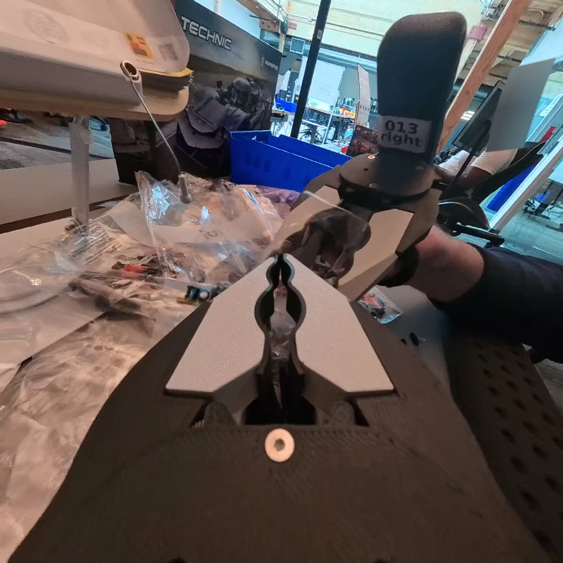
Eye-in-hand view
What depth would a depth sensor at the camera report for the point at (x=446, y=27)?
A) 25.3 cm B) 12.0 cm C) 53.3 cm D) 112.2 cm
B
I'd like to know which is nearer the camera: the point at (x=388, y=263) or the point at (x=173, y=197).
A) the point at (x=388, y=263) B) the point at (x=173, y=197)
A
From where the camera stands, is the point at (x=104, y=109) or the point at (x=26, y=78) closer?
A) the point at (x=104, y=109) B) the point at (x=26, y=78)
B
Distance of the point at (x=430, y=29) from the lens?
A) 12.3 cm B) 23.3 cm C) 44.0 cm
A
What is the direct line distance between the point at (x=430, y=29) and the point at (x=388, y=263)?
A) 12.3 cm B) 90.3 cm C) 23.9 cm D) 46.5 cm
A
